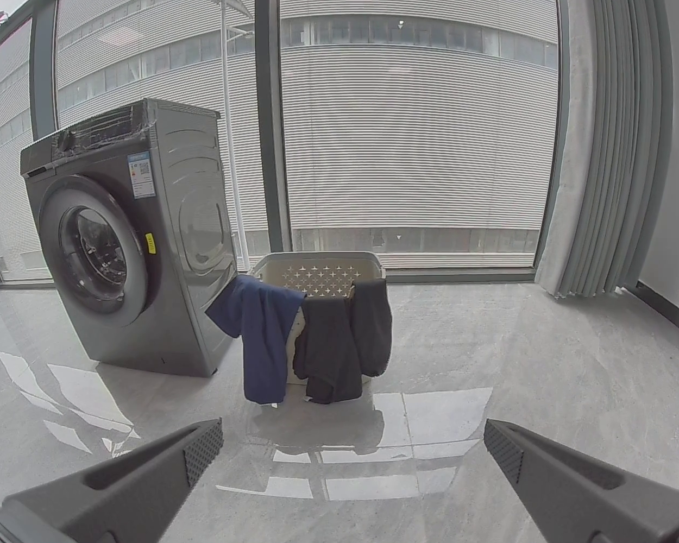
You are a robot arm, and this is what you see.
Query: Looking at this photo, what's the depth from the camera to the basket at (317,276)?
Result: That's 93.6 cm.
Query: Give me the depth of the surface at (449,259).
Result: Approximately 149.9 cm.
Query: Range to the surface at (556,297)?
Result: 124.9 cm from the camera.
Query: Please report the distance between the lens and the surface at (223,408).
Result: Its depth is about 74.6 cm.
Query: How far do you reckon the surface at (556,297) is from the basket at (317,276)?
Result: About 125.2 cm, straight-line.
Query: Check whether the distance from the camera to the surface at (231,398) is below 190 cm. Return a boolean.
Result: true
